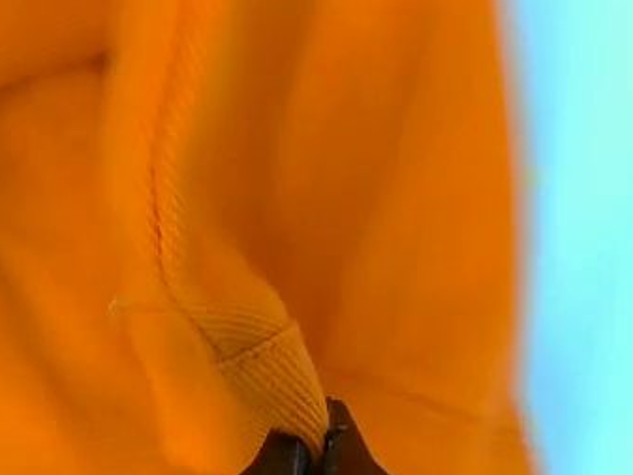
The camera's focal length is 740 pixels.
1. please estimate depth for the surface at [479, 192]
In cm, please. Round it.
Estimated at 20cm.
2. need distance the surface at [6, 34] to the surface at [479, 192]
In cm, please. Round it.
It comes to 12cm.
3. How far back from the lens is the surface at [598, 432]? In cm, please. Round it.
Estimated at 24cm.
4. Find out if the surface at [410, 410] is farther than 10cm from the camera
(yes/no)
yes
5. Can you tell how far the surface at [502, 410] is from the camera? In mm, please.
Depth: 213mm.
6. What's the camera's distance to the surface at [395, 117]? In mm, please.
Maybe 191mm.
